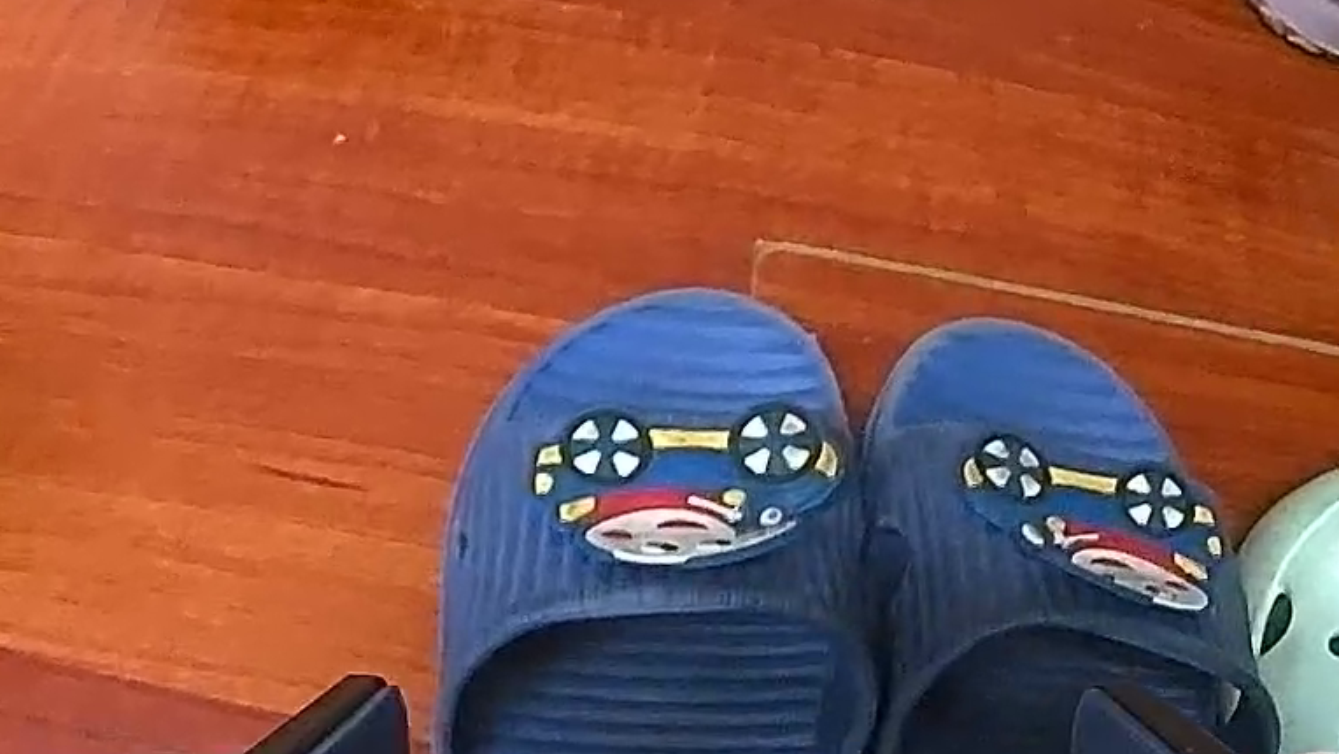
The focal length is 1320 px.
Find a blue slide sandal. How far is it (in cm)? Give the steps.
Position in the image: (656, 670)
Edge pixels: (440, 703), (874, 683)
Span in pixels = √((874 - 440)² + (703 - 683)²) = 434 px
Real span ≈ 7.7 cm
Distance = focal length · real span / span in pixels = 1320 · 7.7 / 434 = 23.4 cm
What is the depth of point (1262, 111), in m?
0.377
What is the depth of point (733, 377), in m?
0.279
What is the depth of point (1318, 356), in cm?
33.6
